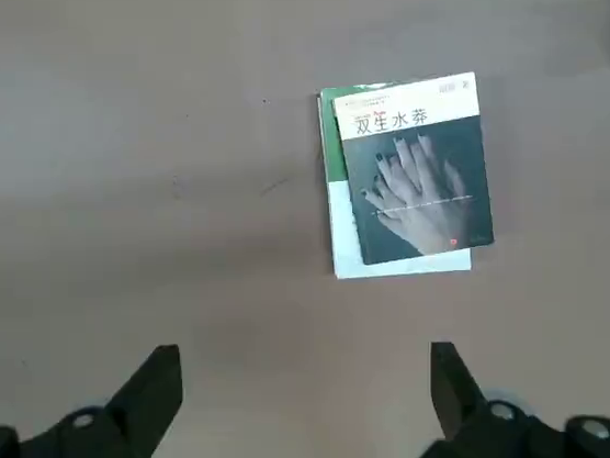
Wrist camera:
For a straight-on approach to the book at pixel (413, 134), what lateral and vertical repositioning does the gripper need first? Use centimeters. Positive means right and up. (10.2, 8.7)
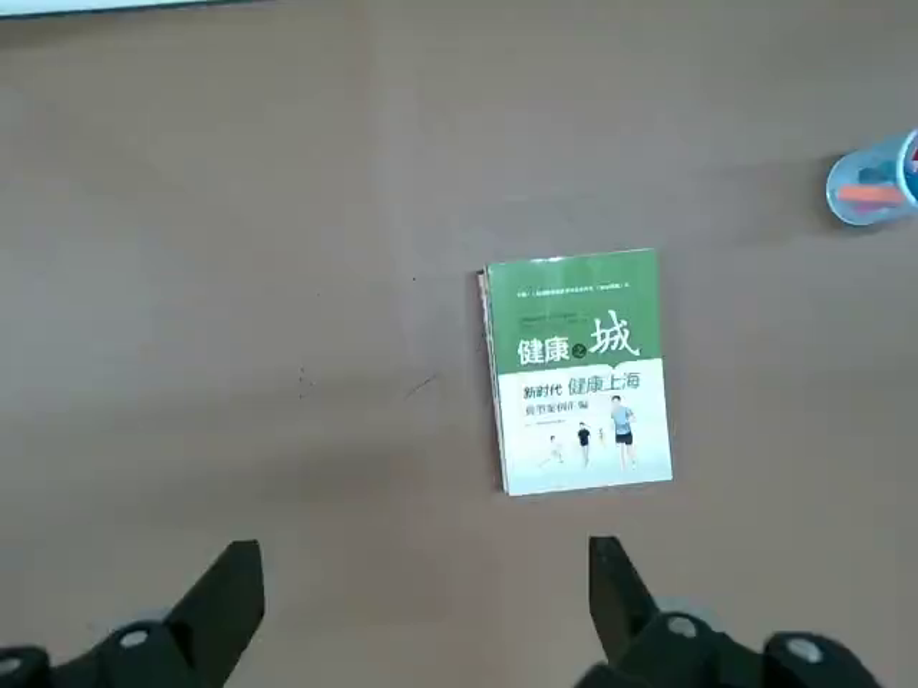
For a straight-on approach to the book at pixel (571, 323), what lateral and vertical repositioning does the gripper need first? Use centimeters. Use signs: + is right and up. (11.9, 3.1)
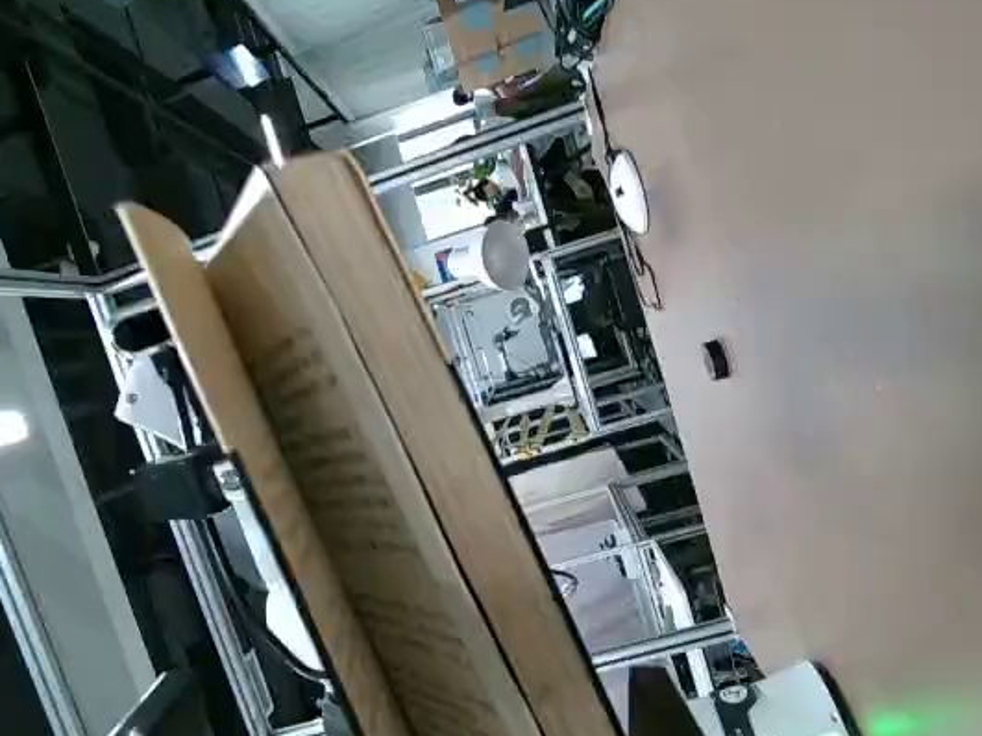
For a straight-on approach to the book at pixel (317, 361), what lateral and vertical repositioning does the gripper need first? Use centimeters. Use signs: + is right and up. (-2.3, 6.7)
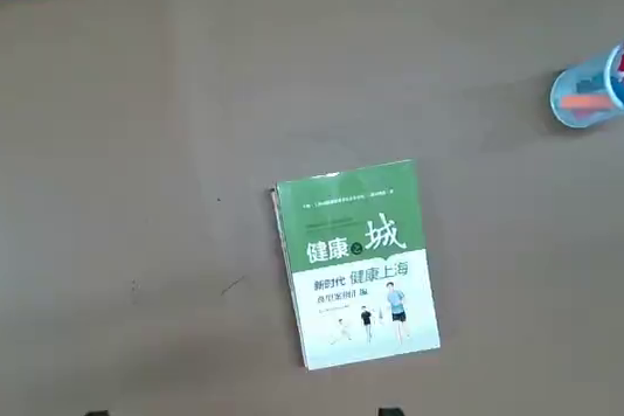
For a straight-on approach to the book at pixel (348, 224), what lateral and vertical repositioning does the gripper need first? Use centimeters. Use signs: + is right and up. (10.0, 4.2)
